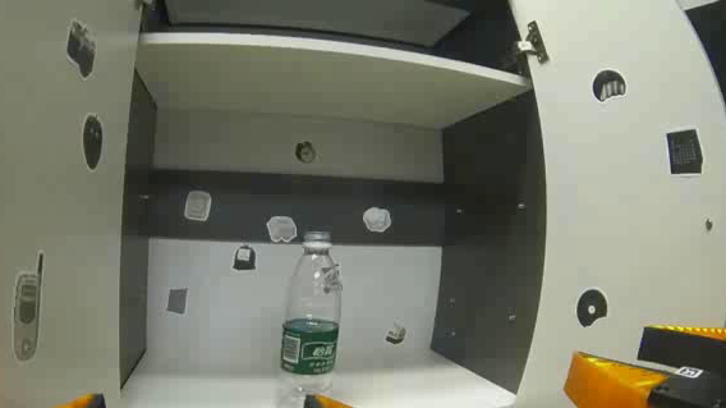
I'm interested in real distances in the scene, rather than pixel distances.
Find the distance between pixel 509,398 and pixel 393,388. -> Close to 164 millimetres.
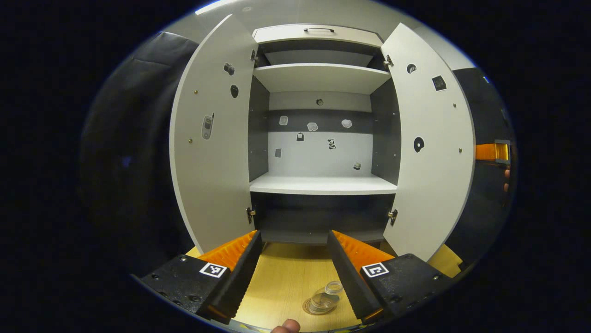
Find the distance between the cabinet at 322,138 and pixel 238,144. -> Close to 401 millimetres.
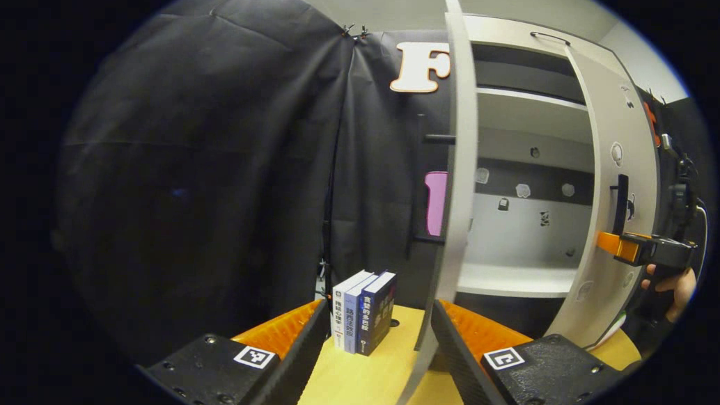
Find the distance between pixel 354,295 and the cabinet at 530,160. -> Close to 651 millimetres.
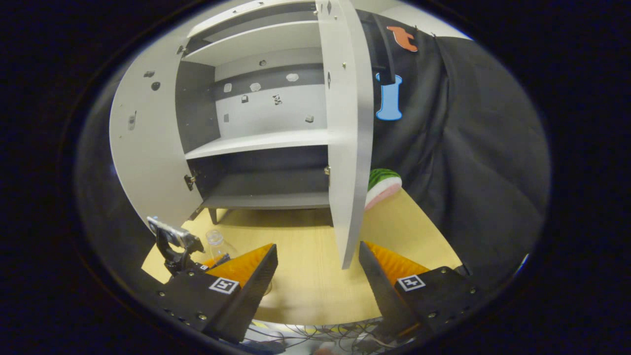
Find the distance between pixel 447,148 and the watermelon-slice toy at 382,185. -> Close to 555 millimetres.
